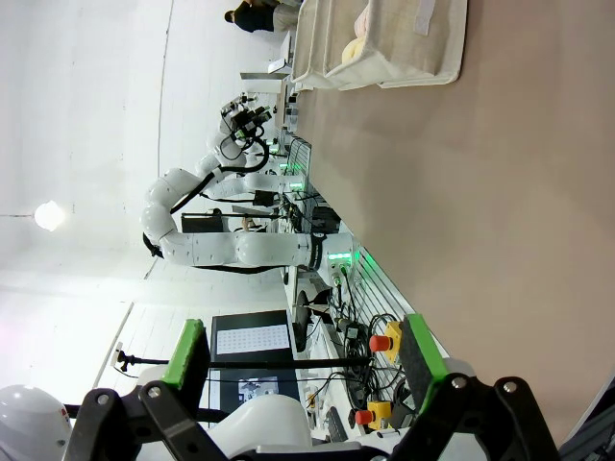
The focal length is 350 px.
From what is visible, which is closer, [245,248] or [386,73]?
[386,73]

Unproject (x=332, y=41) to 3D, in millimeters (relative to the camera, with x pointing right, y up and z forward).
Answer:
(44, 360, 575)

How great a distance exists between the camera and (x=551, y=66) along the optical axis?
23.2cm

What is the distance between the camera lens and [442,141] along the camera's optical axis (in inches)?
16.74

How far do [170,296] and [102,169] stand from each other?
7.019 ft

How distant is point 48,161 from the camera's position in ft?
13.517

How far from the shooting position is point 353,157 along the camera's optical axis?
79.3 centimetres

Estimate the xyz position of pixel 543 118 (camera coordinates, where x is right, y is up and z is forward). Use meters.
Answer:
(0.212, 0.107, 0.252)

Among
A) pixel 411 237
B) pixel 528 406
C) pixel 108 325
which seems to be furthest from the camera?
pixel 108 325

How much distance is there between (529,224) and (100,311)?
434.8 centimetres

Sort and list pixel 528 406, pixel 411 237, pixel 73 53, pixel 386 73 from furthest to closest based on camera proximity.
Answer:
pixel 73 53, pixel 411 237, pixel 386 73, pixel 528 406

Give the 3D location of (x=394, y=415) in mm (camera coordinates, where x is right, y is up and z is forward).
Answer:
(197, -409, 712)

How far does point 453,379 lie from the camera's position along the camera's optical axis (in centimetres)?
9.6

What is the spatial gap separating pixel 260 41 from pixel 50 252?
4.570m

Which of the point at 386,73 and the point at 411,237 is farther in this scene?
the point at 411,237

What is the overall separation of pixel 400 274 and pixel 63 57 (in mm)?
5557

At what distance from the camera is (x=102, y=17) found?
3655 mm

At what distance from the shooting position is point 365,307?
3.440 feet

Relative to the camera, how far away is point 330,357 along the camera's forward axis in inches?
51.39

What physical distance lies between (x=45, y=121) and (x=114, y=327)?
327.6 cm

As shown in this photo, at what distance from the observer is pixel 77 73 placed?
3847 millimetres

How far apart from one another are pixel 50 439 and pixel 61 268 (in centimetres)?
513.7

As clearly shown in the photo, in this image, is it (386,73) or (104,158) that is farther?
(104,158)
